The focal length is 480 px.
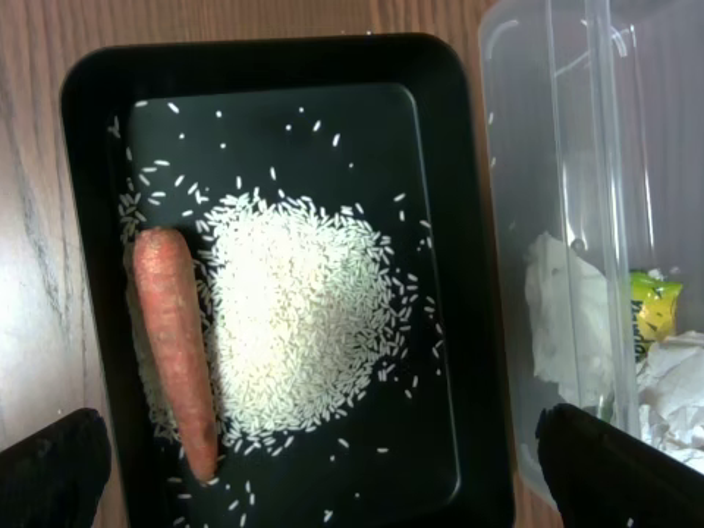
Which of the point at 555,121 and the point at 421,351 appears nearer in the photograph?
the point at 555,121

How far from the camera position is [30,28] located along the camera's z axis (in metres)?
0.218

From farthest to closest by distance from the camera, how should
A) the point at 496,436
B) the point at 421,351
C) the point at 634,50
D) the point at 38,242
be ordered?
1. the point at 634,50
2. the point at 421,351
3. the point at 496,436
4. the point at 38,242

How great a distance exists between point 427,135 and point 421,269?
0.076 m

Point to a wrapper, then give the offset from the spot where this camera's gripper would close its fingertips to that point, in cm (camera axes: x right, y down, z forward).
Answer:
[654, 305], offset (19.8, -0.7, 21.8)

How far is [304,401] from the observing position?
0.258 m

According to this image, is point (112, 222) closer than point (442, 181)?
Yes

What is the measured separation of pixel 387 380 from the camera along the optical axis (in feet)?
0.896

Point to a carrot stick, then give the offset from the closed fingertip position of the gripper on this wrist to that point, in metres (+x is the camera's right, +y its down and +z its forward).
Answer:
(173, 345), offset (-0.075, 0.004, 0.120)

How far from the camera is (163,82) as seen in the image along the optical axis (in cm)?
22.5

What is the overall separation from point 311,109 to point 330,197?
0.159ft

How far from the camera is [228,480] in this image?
0.817 ft

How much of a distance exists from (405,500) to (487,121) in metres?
0.228

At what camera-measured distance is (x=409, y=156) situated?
0.900ft

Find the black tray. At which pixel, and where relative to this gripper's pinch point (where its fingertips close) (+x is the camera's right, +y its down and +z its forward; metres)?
(82, 175), offset (-0.110, -0.073, 0.105)

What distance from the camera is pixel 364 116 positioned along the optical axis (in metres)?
0.265

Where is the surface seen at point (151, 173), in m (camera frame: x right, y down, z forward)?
(-0.101, -0.046, 0.234)

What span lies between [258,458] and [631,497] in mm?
217

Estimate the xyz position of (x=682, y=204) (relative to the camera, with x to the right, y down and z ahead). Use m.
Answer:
(0.202, -0.036, 0.303)

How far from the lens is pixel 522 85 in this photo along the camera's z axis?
0.252m
